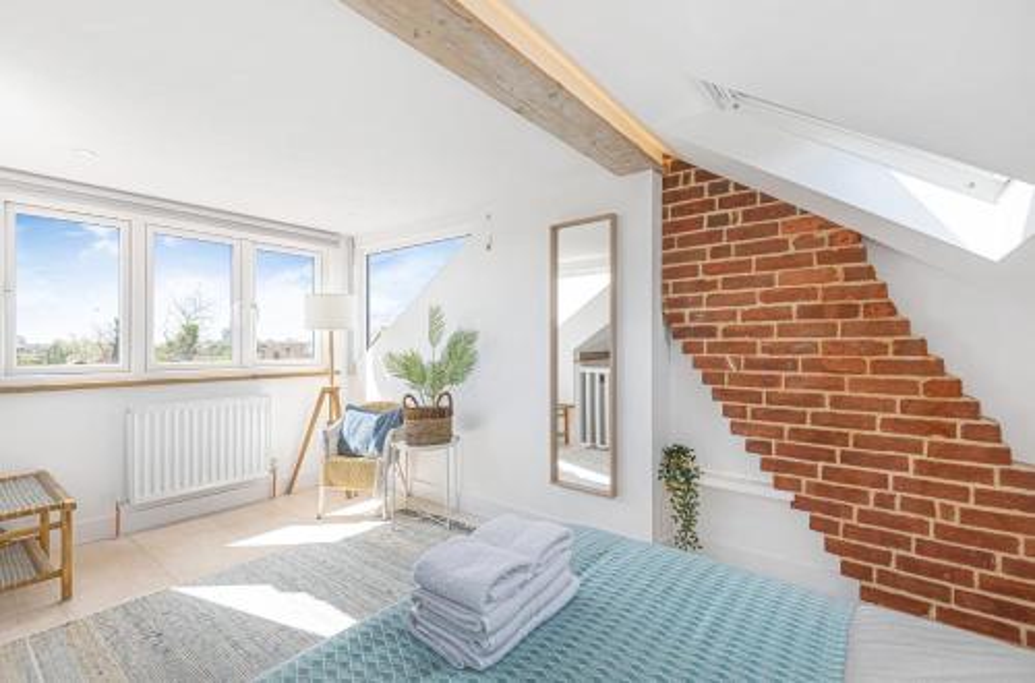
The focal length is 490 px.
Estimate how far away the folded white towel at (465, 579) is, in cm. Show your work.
Endpoints: (424, 553), (519, 585)
Real size ≈ 23.0 cm
Size in the image = sqrt((519 - 424)^2 + (585 - 553)^2) = 100 px
Depth = focal length * real size / size in the image = 490 * 23.0 / 100 = 112.7 cm
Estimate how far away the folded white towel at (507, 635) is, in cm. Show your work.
Endpoints: (406, 623), (579, 588)
Real size ≈ 38.3 cm
Size in the image = sqrt((579 - 406)^2 + (623 - 588)^2) = 177 px
Depth = focal length * real size / size in the image = 490 * 38.3 / 177 = 106.0 cm
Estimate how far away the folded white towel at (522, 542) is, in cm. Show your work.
Endpoints: (487, 521), (571, 555)
Real size ≈ 24.4 cm
Size in the image = sqrt((571 - 487)^2 + (555 - 521)^2) = 91 px
Depth = focal length * real size / size in the image = 490 * 24.4 / 91 = 131.4 cm
